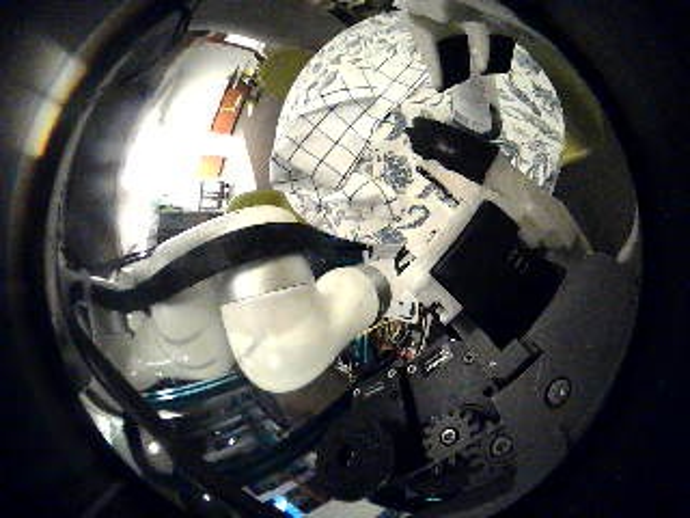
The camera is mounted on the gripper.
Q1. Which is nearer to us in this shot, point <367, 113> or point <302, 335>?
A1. Point <302, 335>.

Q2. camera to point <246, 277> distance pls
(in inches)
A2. 4.8 inches.

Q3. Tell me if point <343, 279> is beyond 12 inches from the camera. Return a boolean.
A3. False

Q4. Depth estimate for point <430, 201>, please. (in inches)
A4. 10.2 inches.

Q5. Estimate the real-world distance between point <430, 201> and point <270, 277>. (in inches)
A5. 10.7 inches.

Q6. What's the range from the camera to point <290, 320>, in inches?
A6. 5.0 inches.

